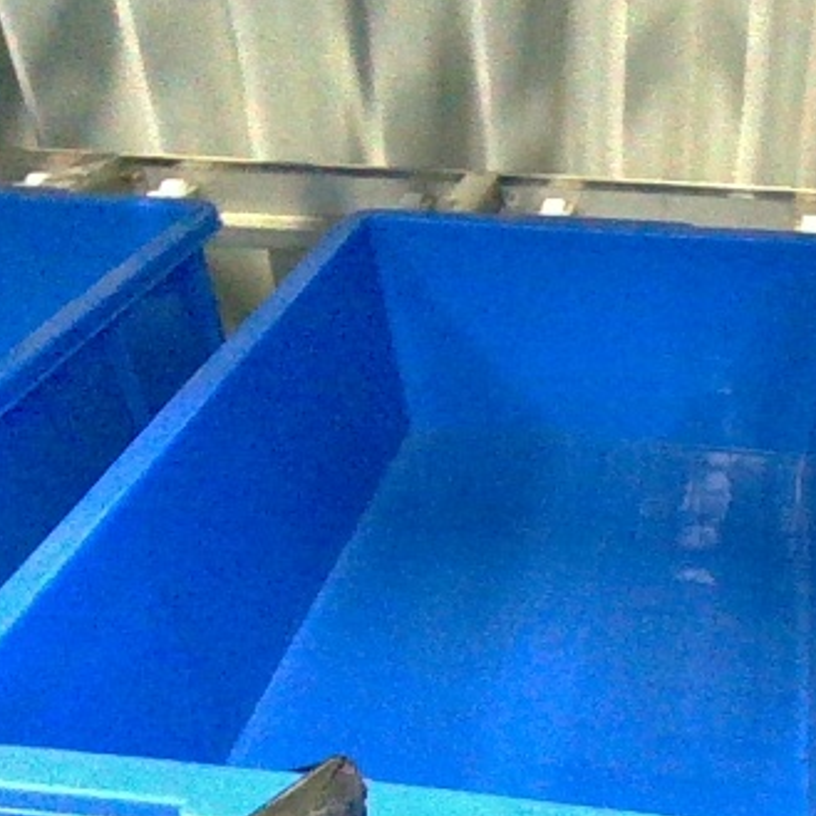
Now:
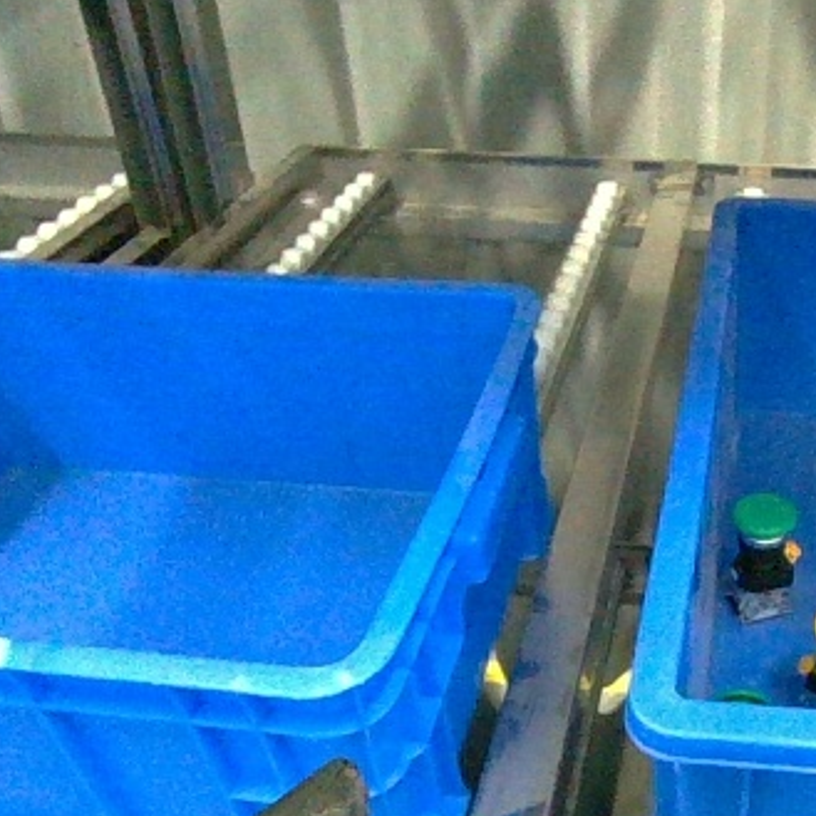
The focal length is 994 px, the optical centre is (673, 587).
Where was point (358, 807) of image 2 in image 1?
on the gripper
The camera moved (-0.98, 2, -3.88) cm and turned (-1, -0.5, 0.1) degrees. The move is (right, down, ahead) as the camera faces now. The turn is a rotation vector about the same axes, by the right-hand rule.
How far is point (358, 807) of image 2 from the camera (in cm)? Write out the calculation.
Same point in image 1: it moves with the camera, so can't triangulate
Estimated depth: about 9.7 cm
